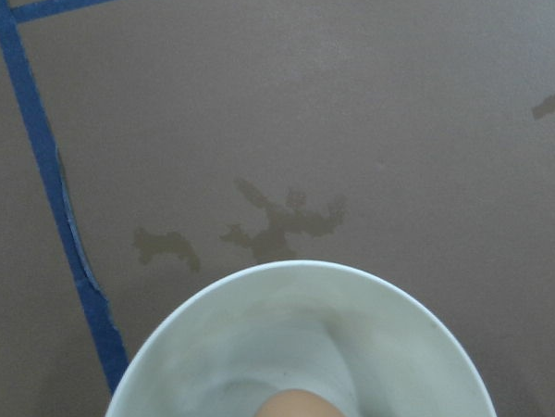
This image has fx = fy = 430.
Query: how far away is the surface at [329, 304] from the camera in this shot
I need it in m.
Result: 0.163
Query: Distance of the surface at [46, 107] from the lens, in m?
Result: 0.198
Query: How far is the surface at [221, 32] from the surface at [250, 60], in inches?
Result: 0.9
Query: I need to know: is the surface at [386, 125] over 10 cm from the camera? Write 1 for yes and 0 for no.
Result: 1
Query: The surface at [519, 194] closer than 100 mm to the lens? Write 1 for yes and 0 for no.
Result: 0
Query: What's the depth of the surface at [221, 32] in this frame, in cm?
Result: 22.3
